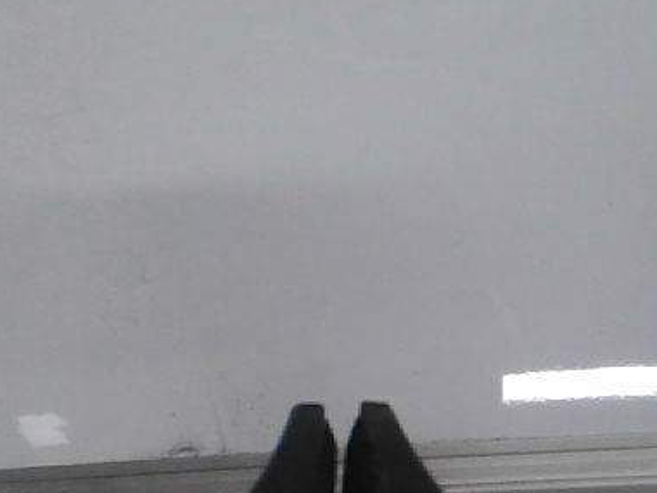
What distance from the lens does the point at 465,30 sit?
17.8 centimetres

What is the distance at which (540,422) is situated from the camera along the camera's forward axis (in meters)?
0.171

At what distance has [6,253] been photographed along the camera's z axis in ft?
0.629

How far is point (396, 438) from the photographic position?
10.2 centimetres

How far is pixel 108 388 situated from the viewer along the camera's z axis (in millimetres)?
186

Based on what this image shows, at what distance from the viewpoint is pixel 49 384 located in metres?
0.189

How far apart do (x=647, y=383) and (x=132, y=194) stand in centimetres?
11.4

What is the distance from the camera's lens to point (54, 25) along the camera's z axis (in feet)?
0.633

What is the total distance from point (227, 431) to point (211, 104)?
70 millimetres

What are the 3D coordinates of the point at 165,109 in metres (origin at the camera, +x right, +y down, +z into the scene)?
(-0.036, -0.030, 0.188)

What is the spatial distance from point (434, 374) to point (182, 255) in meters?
0.060

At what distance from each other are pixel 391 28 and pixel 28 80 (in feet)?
0.271

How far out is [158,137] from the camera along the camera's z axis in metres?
0.188

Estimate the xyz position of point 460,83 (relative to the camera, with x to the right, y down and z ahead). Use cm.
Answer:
(2.8, -3.4, 17.8)

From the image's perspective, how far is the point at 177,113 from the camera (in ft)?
0.615

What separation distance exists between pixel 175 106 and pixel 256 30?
24 millimetres

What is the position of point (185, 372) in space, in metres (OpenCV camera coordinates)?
(-0.031, 0.027, 0.184)

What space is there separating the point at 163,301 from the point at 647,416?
0.102 m
